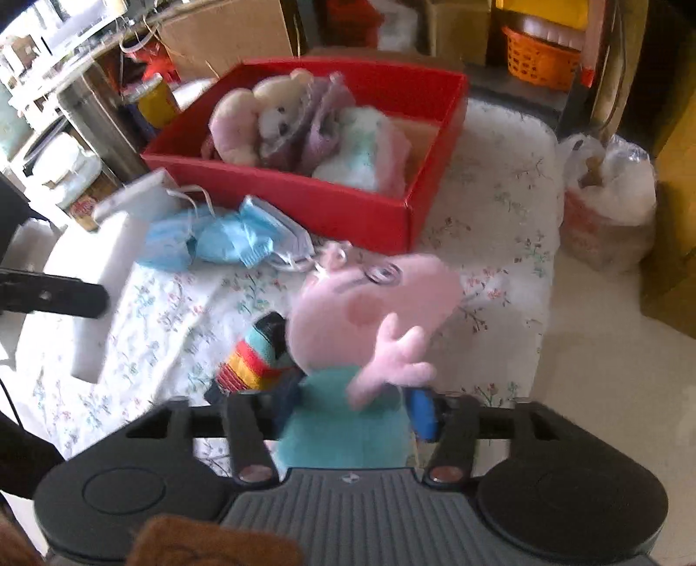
Depth to the spot at pixel (132, 108), please.
254 mm
Camera-to-spot at pixel (301, 218) range?
255 mm
the spot at pixel (408, 373) or the spot at pixel (548, 134) nearer to camera
the spot at pixel (408, 373)
Distance from camera: which is greater, the spot at pixel (130, 379) or the spot at pixel (546, 351)?
the spot at pixel (546, 351)
Tell me the distance from the viewpoint to the spot at pixel (466, 279).
237 mm
